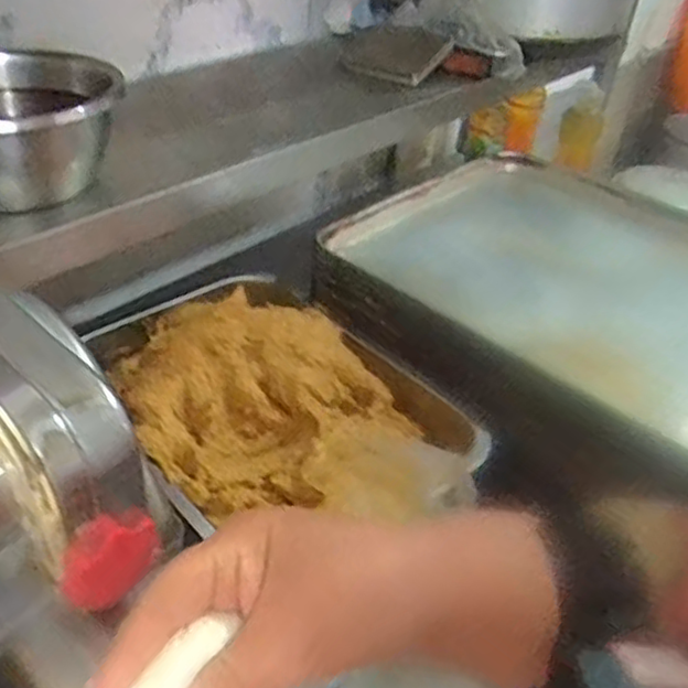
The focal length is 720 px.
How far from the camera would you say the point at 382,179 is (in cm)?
130.5

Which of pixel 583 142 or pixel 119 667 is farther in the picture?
pixel 583 142

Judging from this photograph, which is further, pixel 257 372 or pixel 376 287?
pixel 376 287

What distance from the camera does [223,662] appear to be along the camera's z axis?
10.17 inches

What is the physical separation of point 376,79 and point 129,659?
814 millimetres

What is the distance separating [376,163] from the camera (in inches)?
50.39

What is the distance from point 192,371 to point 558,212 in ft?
1.841

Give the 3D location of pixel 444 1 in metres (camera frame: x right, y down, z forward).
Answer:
(0.130, -0.440, 0.917)

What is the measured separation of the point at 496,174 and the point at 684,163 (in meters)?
1.714

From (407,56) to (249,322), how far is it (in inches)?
17.81

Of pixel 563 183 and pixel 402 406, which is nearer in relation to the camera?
pixel 402 406

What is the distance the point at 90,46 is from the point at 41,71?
186mm

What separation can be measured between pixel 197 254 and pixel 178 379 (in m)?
0.607

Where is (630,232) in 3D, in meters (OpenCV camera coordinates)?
(0.363, -0.144, 0.941)

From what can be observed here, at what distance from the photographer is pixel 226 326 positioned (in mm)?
644

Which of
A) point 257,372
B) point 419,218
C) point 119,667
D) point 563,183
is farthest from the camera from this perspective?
point 563,183

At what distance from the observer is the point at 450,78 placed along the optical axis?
95.2cm

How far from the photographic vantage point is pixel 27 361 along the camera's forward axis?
0.336m

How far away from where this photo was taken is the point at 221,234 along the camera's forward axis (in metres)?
1.147

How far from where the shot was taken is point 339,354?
0.665m

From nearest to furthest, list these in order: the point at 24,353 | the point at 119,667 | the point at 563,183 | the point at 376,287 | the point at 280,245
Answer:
1. the point at 119,667
2. the point at 24,353
3. the point at 376,287
4. the point at 563,183
5. the point at 280,245

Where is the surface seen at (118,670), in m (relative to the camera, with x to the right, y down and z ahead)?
(-0.078, 0.113, 0.253)

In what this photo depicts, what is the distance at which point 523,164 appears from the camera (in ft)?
3.290
